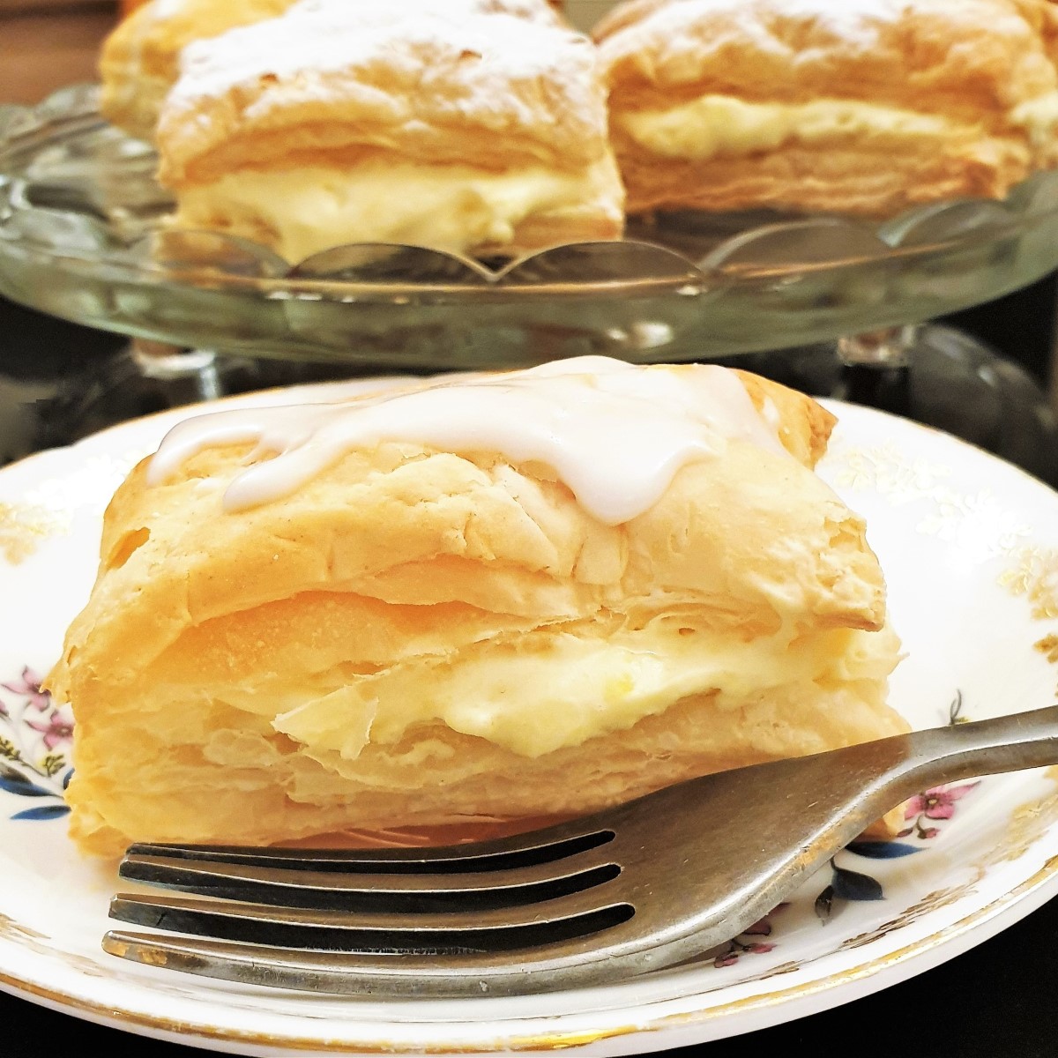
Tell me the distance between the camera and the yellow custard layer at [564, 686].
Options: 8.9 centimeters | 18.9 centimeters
18.9 centimeters
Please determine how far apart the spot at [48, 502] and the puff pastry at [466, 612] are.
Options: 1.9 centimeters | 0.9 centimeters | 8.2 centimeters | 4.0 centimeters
8.2 centimeters
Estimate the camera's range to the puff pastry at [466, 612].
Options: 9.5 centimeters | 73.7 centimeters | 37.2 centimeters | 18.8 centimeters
18.8 centimeters
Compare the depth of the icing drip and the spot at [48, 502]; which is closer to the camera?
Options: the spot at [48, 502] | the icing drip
the icing drip
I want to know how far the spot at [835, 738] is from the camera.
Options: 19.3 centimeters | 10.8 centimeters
19.3 centimeters
